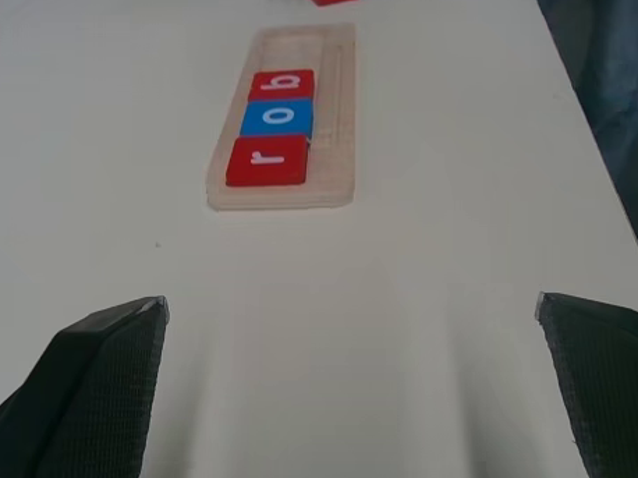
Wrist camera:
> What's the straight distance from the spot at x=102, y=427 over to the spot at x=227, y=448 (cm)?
6.9 centimetres
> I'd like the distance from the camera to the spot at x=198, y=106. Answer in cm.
26.5 centimetres
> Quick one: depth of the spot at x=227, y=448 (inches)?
5.3 inches
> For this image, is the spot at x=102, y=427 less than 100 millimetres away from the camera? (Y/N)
Y
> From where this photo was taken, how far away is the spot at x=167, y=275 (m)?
0.182 metres
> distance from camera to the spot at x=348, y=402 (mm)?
142 millimetres
